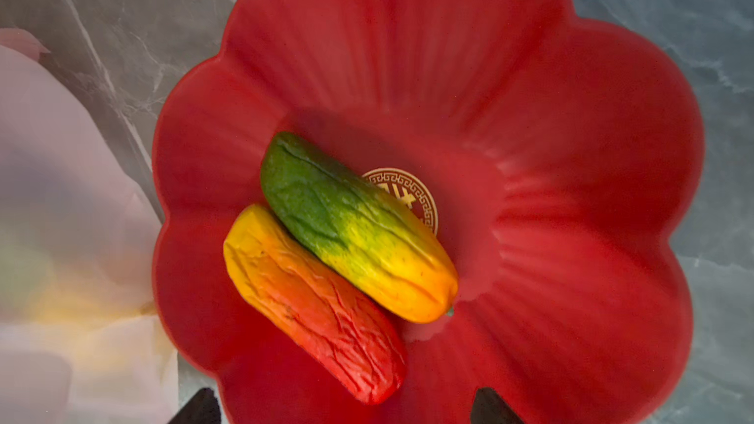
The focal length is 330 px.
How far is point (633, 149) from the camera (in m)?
0.132
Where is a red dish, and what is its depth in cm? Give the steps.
Position in the image: (579, 160)
Edges: (166, 223), (679, 223)
Size in pixels = 679 − 166 = 513 px
True size ≈ 23.8 cm
Depth = focal length × true size ÷ size in pixels = 330 × 23.8 ÷ 513 = 15.3 cm
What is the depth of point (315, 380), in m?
0.195
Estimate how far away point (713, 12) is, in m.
0.159
